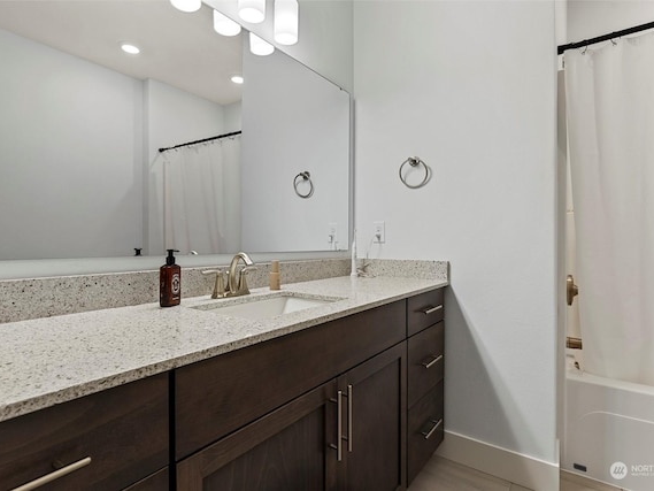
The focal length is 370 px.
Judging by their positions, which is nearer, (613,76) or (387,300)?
(387,300)

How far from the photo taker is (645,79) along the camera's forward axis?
1.65 metres

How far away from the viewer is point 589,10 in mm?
2443

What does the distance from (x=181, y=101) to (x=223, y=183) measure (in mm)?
323

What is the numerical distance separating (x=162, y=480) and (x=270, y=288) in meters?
0.93

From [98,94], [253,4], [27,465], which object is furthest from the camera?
[253,4]

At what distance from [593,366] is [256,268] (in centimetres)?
164

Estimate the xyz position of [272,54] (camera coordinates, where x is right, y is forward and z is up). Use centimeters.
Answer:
(-24, 166, 85)

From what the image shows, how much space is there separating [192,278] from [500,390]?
1417mm

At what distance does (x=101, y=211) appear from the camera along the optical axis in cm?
109

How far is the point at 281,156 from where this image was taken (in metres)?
1.75

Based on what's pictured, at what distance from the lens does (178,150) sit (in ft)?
4.23

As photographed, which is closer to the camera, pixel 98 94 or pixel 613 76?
pixel 98 94

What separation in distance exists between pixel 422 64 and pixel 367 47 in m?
0.38

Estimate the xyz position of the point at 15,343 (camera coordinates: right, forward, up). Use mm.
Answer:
(-595, 711, -187)

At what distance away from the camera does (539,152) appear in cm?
159

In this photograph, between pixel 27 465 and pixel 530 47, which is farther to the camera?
pixel 530 47

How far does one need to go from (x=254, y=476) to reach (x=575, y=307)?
2.07 m

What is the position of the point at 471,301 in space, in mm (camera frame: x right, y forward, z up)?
(679, 1742, -264)

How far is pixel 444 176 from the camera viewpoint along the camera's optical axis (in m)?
1.81

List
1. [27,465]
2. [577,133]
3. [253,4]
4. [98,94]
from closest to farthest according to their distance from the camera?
[27,465], [98,94], [253,4], [577,133]

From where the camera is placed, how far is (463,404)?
177 centimetres

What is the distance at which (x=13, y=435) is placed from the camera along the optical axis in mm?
463
